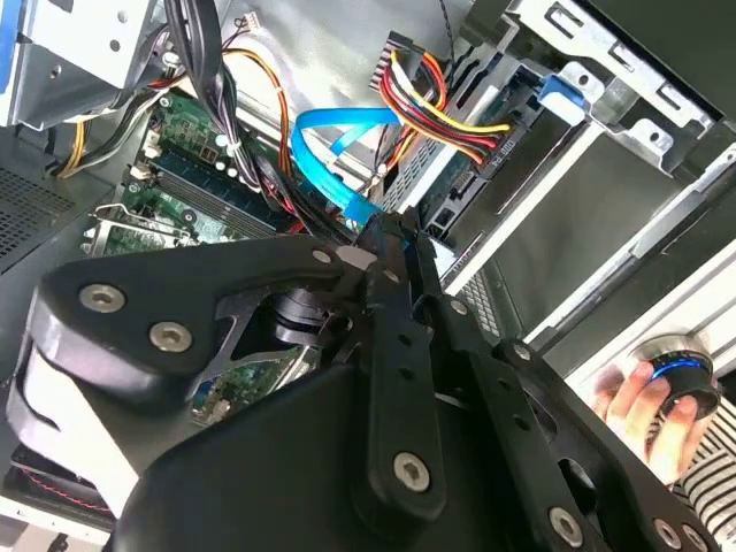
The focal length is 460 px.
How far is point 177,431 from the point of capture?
6.7cm

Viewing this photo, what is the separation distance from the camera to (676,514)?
8.3 cm

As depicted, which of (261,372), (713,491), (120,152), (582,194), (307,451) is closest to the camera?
(307,451)

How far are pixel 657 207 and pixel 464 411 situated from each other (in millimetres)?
160

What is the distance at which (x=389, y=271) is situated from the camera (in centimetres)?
12.5

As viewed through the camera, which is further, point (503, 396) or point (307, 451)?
point (503, 396)

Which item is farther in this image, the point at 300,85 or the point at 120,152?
the point at 120,152

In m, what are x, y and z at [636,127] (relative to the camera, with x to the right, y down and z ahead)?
(0.099, -0.054, 0.165)

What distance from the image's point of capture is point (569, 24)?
5.48 inches

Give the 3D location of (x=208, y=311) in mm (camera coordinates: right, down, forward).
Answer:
(-27, 6, 78)

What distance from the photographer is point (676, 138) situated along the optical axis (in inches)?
6.47

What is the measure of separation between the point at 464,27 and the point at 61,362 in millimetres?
137

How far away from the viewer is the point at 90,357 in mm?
63

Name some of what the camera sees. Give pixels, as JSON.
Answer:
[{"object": "blue flat wire", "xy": [316, 171]}]

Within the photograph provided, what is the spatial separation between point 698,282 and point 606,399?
13.3 cm

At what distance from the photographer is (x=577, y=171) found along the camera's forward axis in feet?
0.909

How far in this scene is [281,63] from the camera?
305 millimetres

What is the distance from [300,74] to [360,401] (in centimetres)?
28.3
